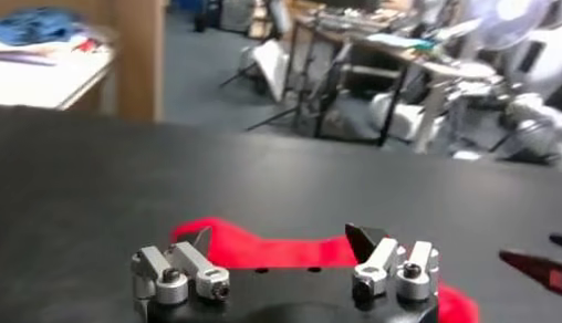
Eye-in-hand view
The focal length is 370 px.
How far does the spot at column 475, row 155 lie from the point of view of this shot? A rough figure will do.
2.31 m.
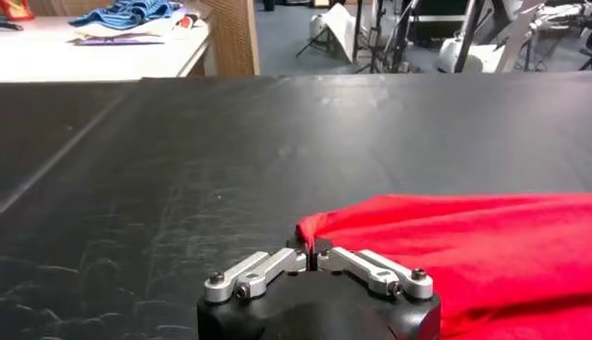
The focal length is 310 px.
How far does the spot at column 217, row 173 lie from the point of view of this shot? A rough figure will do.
0.30 m.
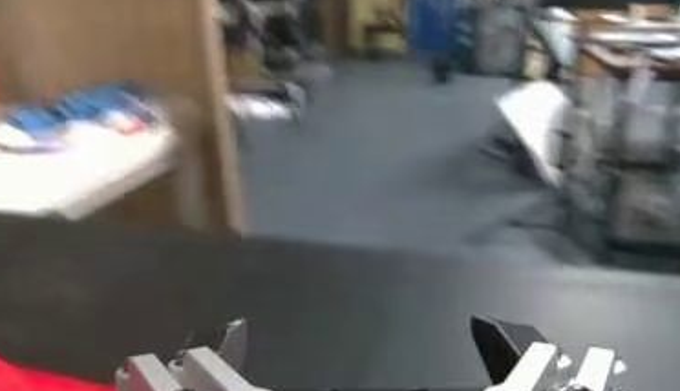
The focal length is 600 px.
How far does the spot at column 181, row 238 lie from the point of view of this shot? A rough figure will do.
0.74 m.
